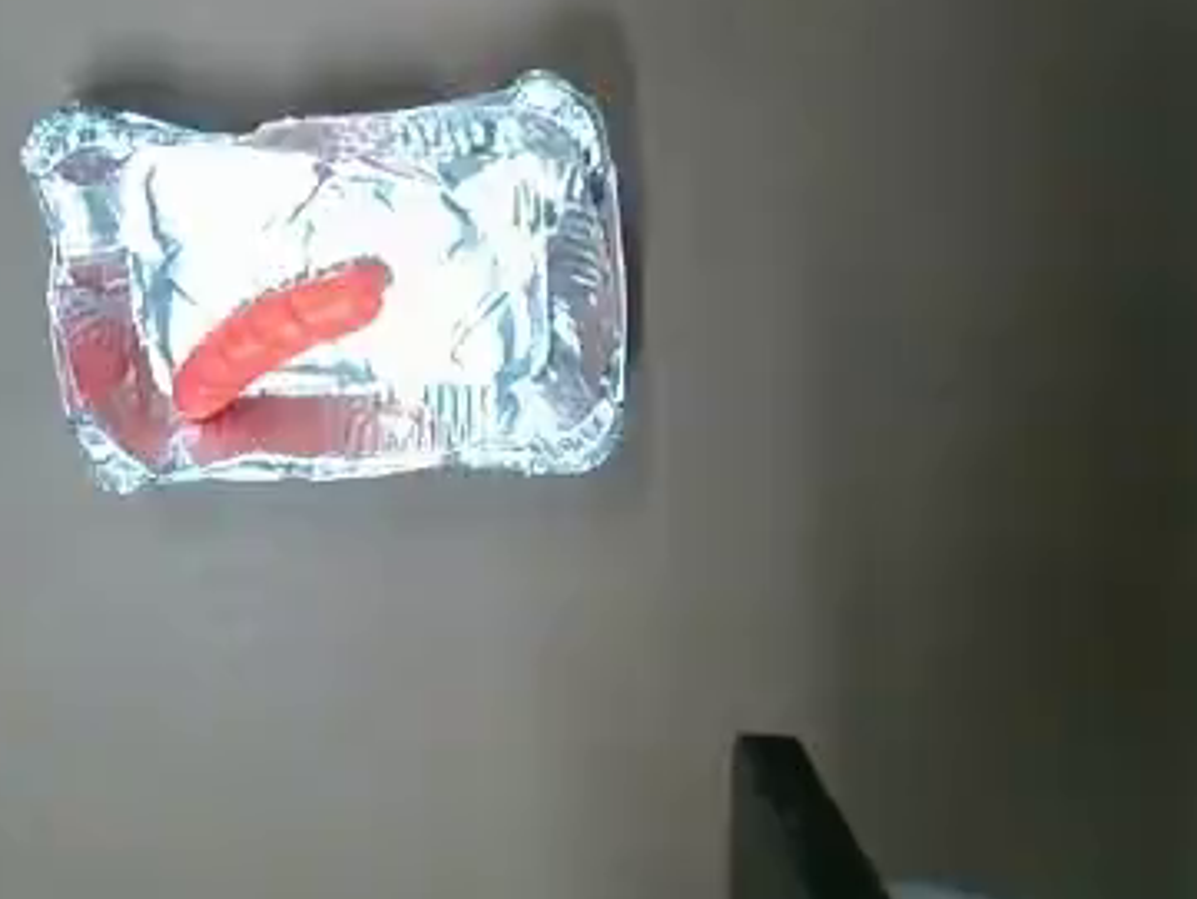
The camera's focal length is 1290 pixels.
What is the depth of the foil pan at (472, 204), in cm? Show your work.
Actual size ~ 22.9 cm
Opposite edges: (50, 306), (622, 269)
Size in pixels = sqrt((622 - 50)**2 + (306 - 269)**2) = 573 px
Distance = focal length * actual size / size in pixels = 1290 * 22.9 / 573 = 51.6 cm
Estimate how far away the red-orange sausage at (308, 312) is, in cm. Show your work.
Actual size ~ 10.3 cm
Opposite edges: (174, 392), (385, 267)
Size in pixels = sqrt((385 - 174)**2 + (392 - 267)**2) = 245 px
Distance = focal length * actual size / size in pixels = 1290 * 10.3 / 245 = 54.2 cm
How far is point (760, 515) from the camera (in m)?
0.559
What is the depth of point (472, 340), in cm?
53.8
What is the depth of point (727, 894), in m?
0.593
